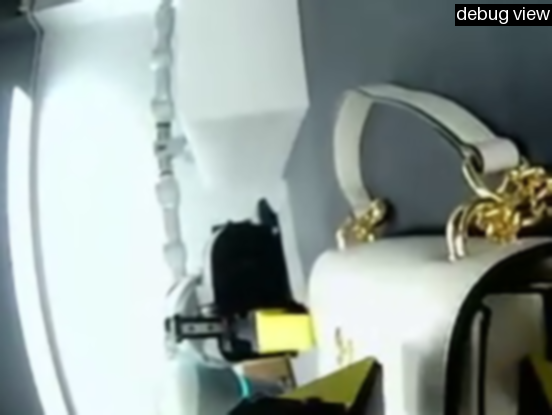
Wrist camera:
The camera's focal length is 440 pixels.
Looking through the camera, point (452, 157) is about 172 mm away.
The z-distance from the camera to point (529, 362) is 88 mm.
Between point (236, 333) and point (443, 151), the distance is 247 mm.
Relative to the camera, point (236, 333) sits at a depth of 360 mm.
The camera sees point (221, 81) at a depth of 471 mm.
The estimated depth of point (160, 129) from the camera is 2138 mm.
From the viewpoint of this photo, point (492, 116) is 138 mm away.
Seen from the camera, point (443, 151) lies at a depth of 178 mm.
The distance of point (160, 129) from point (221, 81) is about 1767 mm.
